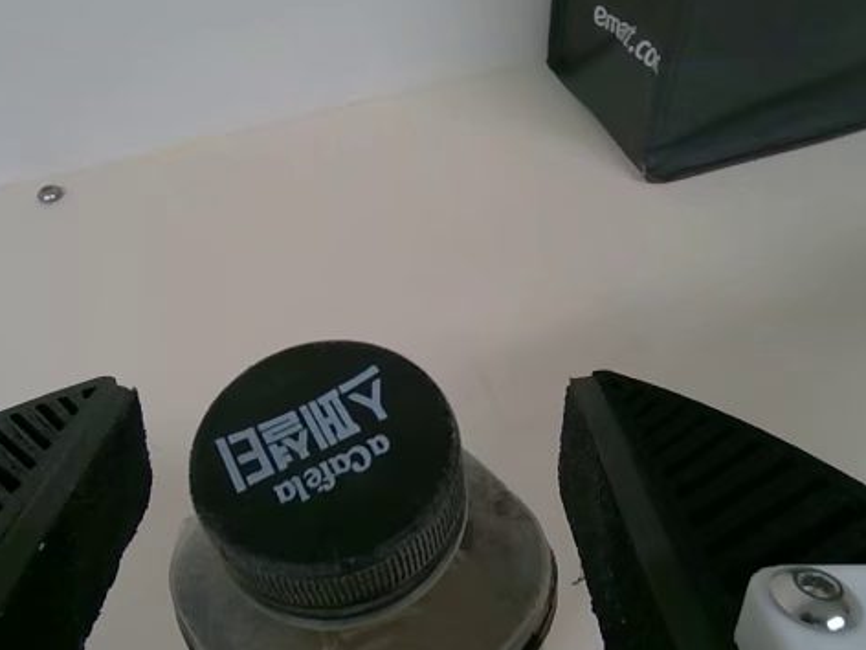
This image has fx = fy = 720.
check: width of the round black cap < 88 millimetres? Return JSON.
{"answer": true}
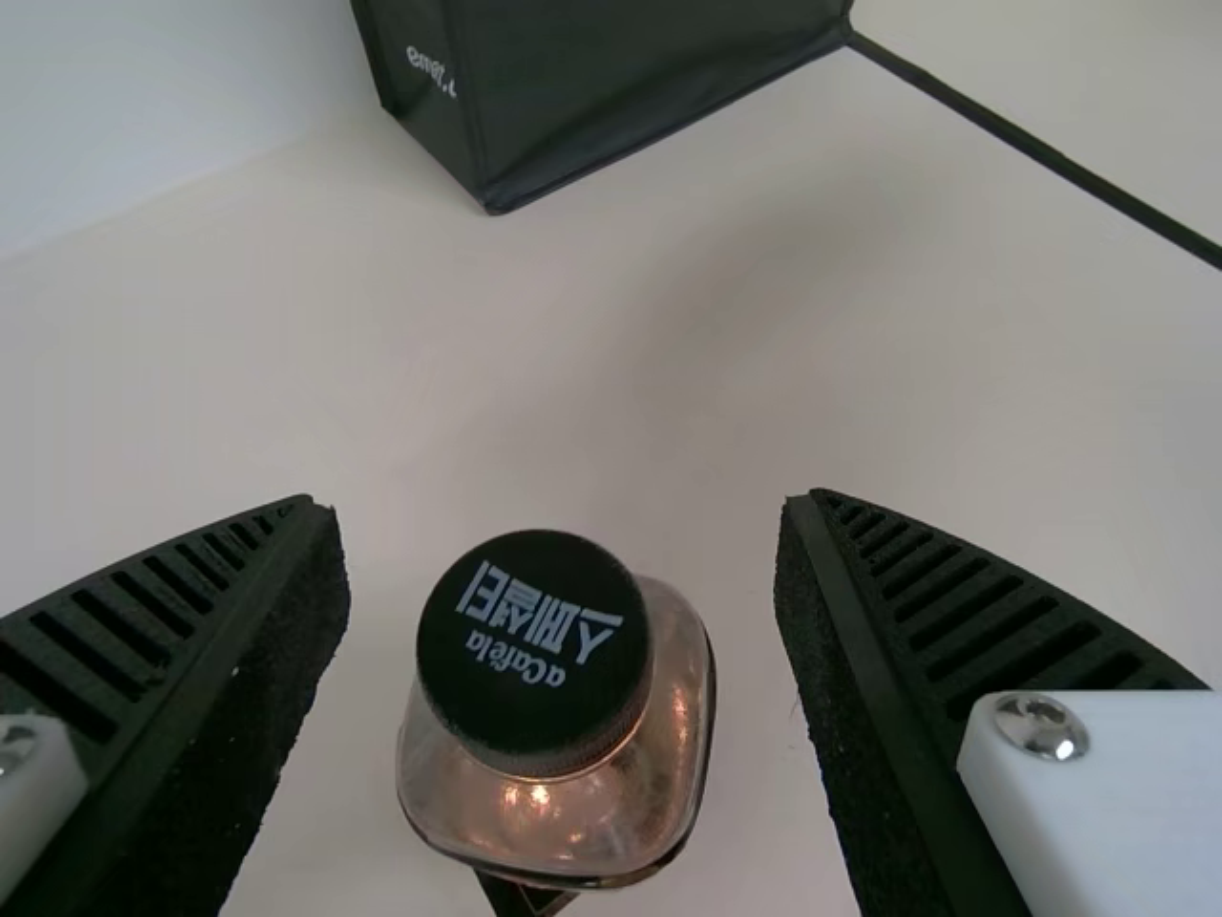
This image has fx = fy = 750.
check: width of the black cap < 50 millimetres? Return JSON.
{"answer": true}
